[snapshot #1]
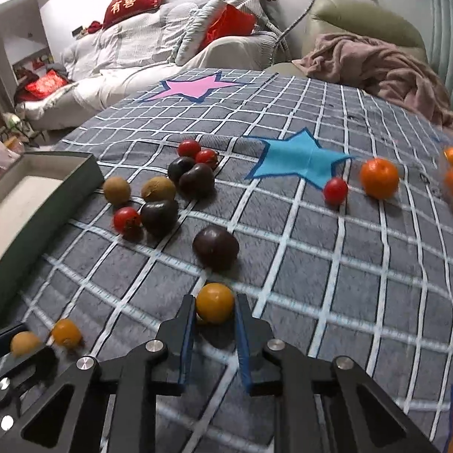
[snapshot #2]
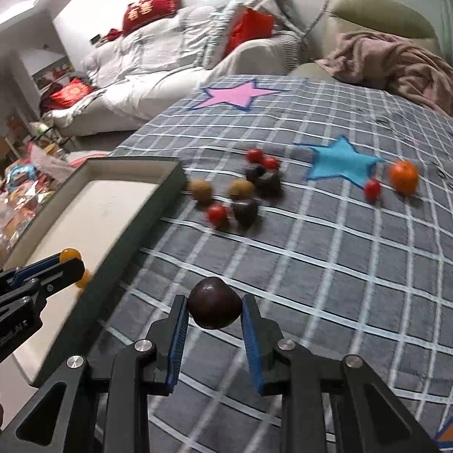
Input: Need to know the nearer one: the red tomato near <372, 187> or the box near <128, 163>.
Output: red tomato
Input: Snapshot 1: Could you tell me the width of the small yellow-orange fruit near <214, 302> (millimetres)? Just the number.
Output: 20
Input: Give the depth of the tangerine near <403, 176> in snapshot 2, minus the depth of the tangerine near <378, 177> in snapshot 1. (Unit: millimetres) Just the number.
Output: 25
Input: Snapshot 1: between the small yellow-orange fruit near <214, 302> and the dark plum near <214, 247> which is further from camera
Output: dark plum
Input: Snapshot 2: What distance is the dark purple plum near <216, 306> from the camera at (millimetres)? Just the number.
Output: 112
